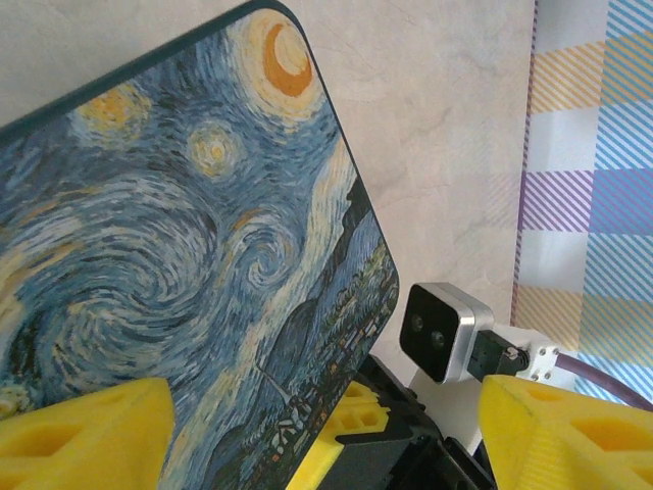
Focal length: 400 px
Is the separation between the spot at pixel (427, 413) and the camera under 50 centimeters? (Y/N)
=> Y.
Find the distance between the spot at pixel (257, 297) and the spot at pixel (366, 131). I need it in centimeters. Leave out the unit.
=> 19.2
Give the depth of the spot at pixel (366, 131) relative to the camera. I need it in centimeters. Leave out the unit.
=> 27.6
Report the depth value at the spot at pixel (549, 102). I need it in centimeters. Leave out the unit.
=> 59.1
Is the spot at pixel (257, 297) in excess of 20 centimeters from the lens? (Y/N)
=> N.
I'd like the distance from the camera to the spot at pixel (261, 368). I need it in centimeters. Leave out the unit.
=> 11.9
